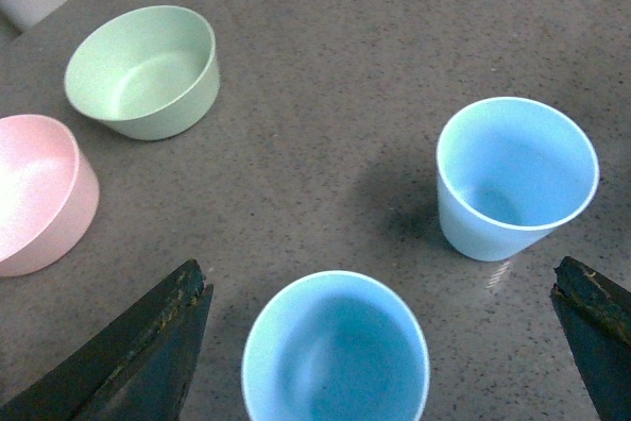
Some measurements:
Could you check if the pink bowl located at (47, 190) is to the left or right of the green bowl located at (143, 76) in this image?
Left

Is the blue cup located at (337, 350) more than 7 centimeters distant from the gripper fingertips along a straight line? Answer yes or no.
Yes

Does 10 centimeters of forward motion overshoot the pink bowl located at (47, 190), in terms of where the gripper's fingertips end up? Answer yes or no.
No

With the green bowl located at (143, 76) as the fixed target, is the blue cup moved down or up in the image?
Up

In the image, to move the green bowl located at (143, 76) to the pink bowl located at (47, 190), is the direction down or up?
Down

